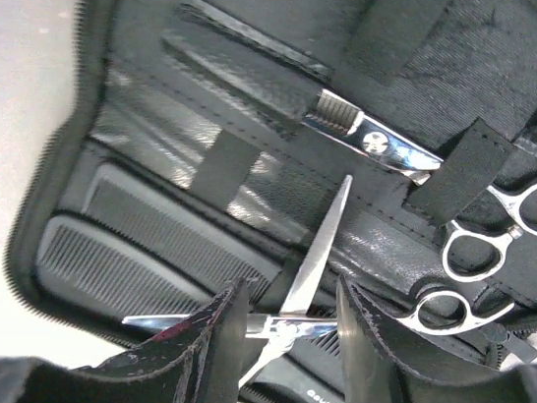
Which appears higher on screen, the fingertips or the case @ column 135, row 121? The case @ column 135, row 121
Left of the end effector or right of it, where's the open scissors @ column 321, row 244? Right
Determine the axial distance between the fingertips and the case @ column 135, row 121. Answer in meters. About 0.047 meters
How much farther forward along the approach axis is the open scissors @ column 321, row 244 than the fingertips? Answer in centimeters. About 1.8 centimeters
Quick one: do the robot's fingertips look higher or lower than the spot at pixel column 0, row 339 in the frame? Higher
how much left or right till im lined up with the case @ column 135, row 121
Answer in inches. Left: 2.4 inches
